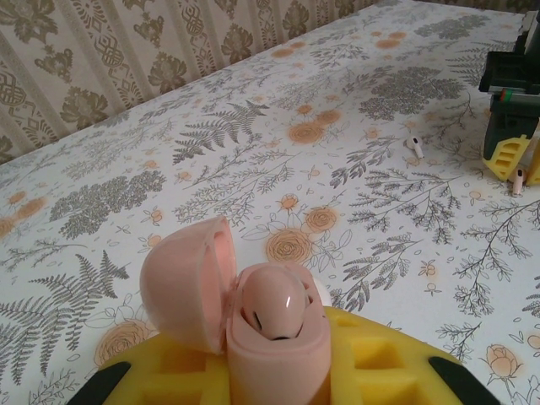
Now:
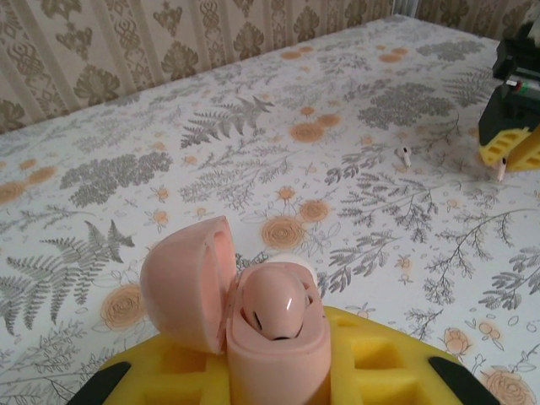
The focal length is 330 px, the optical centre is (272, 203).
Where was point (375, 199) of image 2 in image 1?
[387, 199]
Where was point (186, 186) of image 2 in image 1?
[180, 204]
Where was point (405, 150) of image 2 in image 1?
[415, 141]
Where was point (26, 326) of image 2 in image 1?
[14, 381]
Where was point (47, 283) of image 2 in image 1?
[37, 329]
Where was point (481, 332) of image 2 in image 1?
[531, 348]
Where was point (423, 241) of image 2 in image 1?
[447, 242]
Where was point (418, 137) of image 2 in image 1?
[427, 125]
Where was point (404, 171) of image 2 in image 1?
[417, 164]
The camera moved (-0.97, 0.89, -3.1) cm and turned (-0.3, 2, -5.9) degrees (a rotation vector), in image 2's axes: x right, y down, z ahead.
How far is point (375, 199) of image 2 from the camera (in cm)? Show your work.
Match in image 1: (387, 199)
Lens distortion: small
With the camera's turn undone = (387, 199) rotated by (0.3, -2, 5.9) degrees = (374, 208)
Parallax in y = 208 - 199 = 9 px, too small to triangulate
Depth ≈ 33.8 cm
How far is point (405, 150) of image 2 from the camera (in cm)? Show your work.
Match in image 1: (415, 141)
Lens distortion: small
With the camera's turn undone = (415, 141) rotated by (0.3, -2, 5.9) degrees = (407, 154)
Parallax in y = 154 - 150 = 4 px, too small to triangulate
Depth ≈ 37.7 cm
